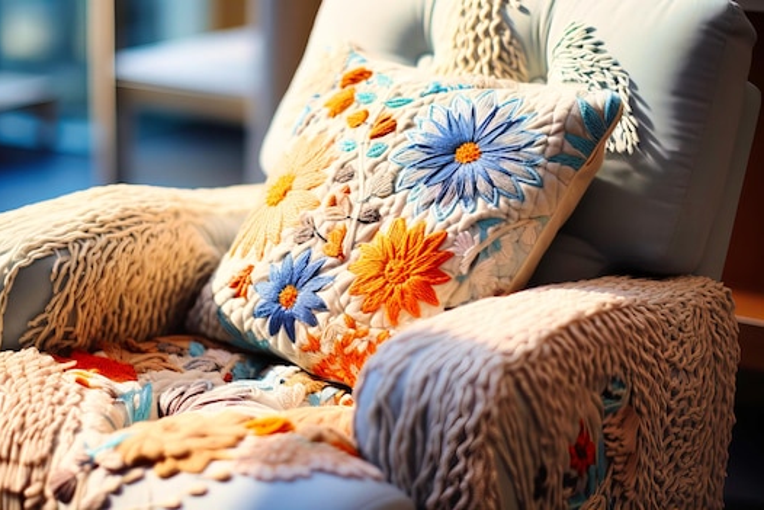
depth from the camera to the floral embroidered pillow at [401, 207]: 1.92 m
